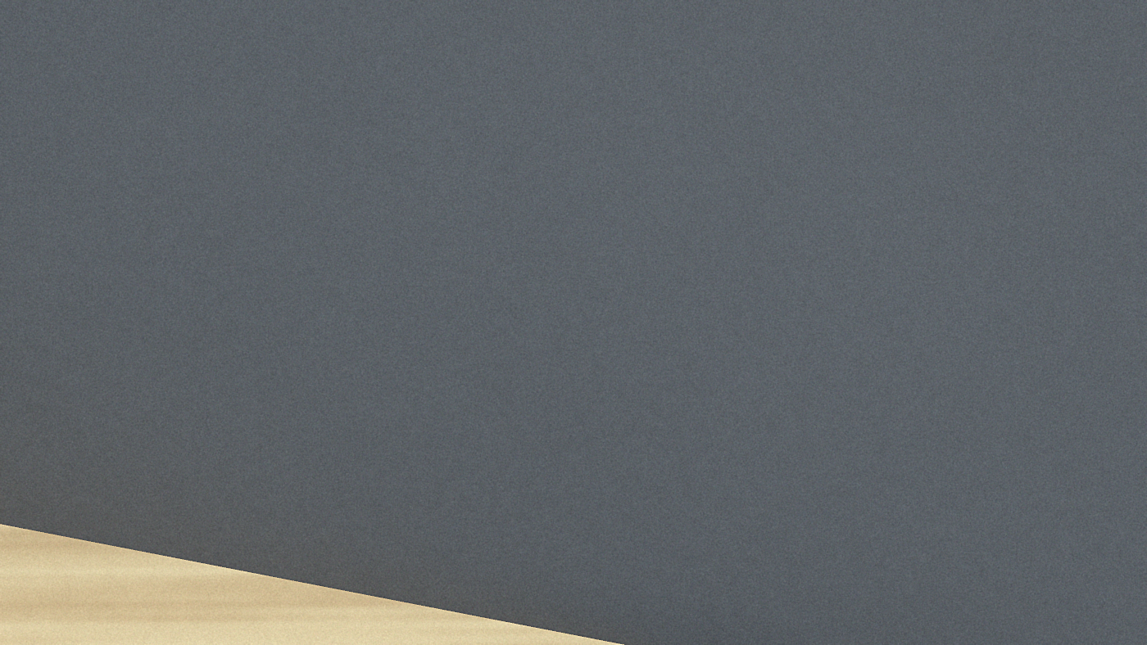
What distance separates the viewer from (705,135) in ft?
0.871

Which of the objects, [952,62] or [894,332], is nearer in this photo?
[952,62]

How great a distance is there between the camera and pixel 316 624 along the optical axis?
12.82 inches

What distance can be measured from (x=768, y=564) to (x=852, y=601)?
0.014m

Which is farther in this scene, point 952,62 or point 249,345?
point 249,345

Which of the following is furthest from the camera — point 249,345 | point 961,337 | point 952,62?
point 249,345

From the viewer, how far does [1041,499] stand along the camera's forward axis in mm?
282

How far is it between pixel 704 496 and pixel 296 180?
0.247 ft

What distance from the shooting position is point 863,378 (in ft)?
0.918

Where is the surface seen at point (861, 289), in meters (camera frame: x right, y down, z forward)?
(0.039, -0.004, 0.272)

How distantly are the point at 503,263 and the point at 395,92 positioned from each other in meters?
0.029

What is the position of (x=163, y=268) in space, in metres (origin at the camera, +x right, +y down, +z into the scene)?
(-0.062, -0.008, 0.305)

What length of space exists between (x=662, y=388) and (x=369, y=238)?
47 millimetres

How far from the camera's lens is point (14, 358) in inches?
12.77

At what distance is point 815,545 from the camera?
299 millimetres

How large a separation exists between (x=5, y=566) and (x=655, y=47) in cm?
15.1

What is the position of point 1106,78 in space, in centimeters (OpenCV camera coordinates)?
(6.4, -3.0, 24.5)

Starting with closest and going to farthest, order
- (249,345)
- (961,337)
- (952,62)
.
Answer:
(952,62), (961,337), (249,345)

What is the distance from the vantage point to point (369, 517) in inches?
12.66

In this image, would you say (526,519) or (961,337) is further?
(526,519)

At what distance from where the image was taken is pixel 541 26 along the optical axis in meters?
0.263

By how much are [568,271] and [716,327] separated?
2.2 cm

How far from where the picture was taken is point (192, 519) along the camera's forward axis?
0.333m
